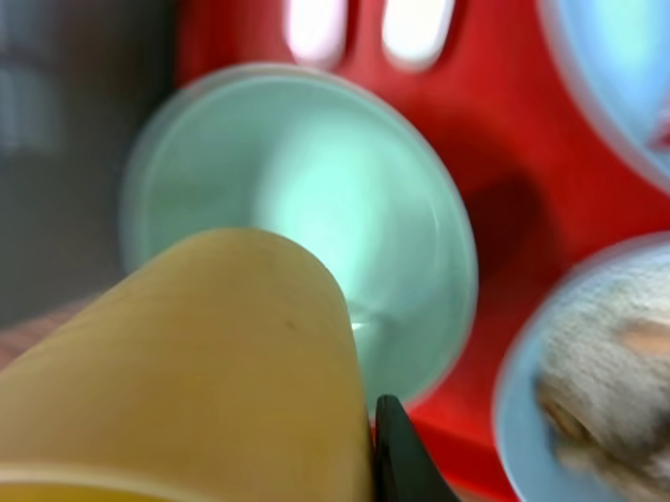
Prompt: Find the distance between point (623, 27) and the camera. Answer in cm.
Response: I'd estimate 12.4 centimetres.

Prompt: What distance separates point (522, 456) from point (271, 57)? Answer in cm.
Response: They're about 16.8 centimetres apart.

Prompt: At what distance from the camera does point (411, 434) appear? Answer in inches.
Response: Maybe 2.9 inches.

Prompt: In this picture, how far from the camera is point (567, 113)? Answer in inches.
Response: Maybe 5.6 inches.

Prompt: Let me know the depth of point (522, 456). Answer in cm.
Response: About 14.7 centimetres from the camera.

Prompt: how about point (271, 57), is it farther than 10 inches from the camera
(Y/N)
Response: N

